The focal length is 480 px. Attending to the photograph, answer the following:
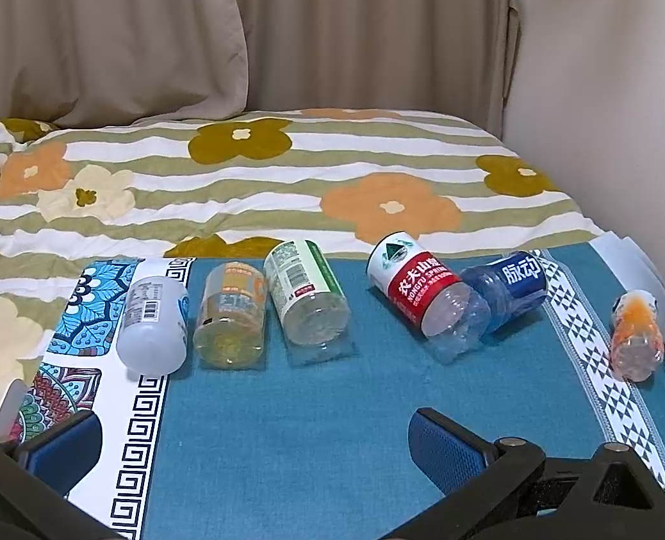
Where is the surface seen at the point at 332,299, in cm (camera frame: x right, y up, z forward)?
(0.0, -2.5, 40.7)

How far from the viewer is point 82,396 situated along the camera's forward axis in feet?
1.20

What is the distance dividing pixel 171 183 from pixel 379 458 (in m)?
0.90

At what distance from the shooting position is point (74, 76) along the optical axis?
136.2cm

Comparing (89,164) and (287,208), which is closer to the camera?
(287,208)

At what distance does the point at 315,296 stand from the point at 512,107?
1.31 meters

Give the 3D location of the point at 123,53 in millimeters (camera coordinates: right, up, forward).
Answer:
(-631, 705, 1304)

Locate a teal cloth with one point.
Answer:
(265, 438)

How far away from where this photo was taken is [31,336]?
0.65 metres

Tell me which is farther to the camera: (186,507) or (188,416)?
(188,416)

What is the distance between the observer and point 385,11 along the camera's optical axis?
4.466 feet

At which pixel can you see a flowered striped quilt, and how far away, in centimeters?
(265, 182), 105.8 centimeters

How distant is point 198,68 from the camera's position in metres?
1.34

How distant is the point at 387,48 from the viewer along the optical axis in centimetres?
143.9

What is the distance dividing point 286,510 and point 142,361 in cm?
17.1

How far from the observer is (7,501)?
6.0 cm

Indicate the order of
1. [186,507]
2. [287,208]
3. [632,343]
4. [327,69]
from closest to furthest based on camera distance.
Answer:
[186,507]
[632,343]
[287,208]
[327,69]

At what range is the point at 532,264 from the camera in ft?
1.50

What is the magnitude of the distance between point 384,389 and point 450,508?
13.27 inches
